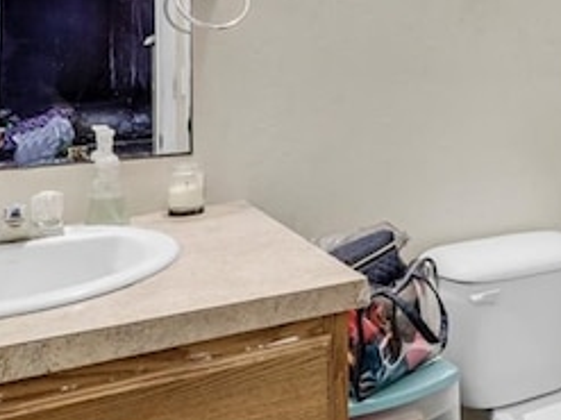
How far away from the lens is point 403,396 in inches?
57.4

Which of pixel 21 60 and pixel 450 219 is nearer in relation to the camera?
pixel 21 60

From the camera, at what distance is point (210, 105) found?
5.20 feet

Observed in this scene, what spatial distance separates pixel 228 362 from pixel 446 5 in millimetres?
1141

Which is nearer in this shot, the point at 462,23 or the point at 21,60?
the point at 21,60

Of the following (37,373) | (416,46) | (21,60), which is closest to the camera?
(37,373)

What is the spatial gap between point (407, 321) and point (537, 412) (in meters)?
0.46

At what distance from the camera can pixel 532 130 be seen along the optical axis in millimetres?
1895

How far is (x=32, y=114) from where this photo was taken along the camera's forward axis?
1474 millimetres

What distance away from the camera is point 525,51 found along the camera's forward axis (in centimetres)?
184

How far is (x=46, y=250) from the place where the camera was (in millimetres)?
1343

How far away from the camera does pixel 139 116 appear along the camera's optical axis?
154 centimetres

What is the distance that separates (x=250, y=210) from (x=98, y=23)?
0.50m

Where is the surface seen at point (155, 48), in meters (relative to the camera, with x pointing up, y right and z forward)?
(0.35, -0.26, 1.53)

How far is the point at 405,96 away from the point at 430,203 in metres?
0.29

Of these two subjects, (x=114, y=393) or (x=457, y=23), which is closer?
(x=114, y=393)

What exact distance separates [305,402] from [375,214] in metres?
0.77

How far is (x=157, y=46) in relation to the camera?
1.53 metres

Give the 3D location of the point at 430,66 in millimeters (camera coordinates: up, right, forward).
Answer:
(371, 390, 1753)

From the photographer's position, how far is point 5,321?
0.97 meters

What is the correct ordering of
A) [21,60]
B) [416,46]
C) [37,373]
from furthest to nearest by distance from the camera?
[416,46] → [21,60] → [37,373]

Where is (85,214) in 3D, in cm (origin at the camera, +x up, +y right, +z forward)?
(0, -38, 152)

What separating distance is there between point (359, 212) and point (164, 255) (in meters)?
0.68
